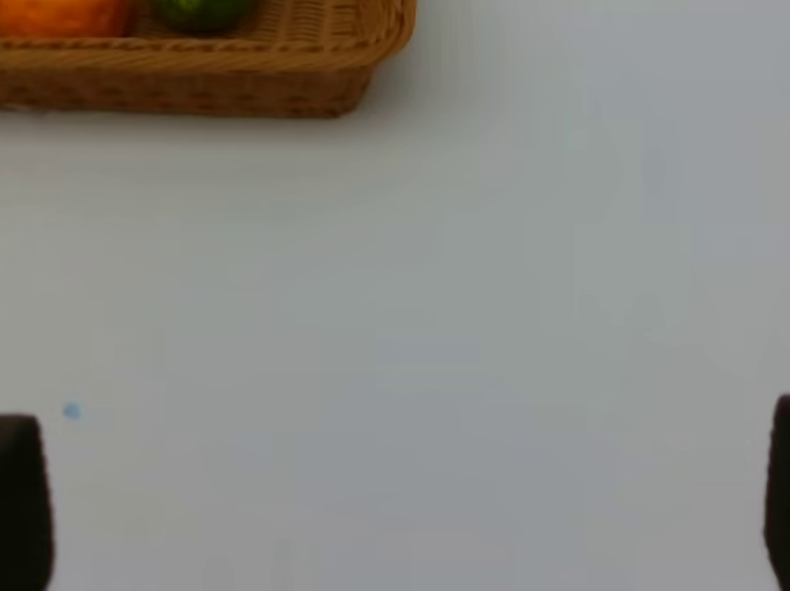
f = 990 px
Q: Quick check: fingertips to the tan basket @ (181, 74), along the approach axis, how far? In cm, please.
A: About 38.3 cm.
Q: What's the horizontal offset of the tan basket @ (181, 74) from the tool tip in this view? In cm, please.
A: Left by 9.9 cm.
